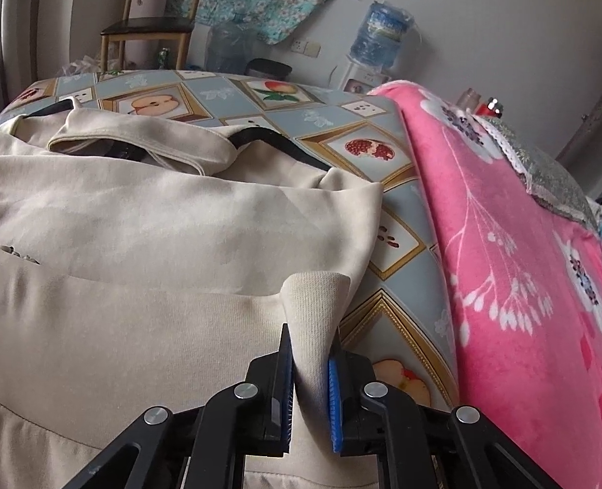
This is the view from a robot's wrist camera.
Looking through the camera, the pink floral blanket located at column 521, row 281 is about 27.0 cm away.
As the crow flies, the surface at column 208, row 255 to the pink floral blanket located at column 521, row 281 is 32.3 cm.
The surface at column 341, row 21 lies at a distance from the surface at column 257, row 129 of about 168.6 cm.
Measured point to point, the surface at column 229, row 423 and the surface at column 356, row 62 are 177.7 cm apart.
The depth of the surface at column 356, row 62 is 143.6 cm.
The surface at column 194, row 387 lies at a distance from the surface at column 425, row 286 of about 18.8 cm.
